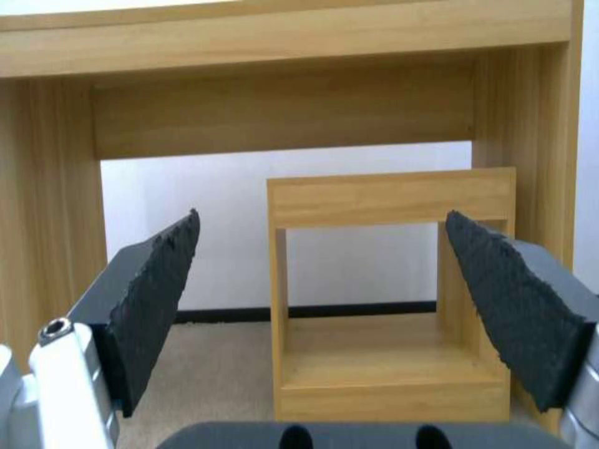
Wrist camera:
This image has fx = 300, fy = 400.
Prompt: What is the distance between the camera and point (227, 189) (mm)?
Response: The camera sees point (227, 189) at a depth of 1327 mm.

Prompt: Camera-to-point (389, 226) range (mm)?
Response: The estimated depth of point (389, 226) from the camera is 1295 mm.

Prompt: Estimate depth: point (241, 392). (Unit: mm)
Response: Relative to the camera, point (241, 392) sits at a depth of 898 mm.

Prompt: Tell me the distance from the viewpoint to point (421, 33). (Unit: mm)
Response: Point (421, 33) appears at a camera distance of 644 mm.

Prompt: Depth ordering question: point (89, 86) in front of point (344, 263) relative to the camera? Write 1 for yes and 0 for no.
Response: 1

Prompt: Give me the range from the camera to point (448, 300). (Unit: mm)
Response: Point (448, 300) appears at a camera distance of 981 mm.

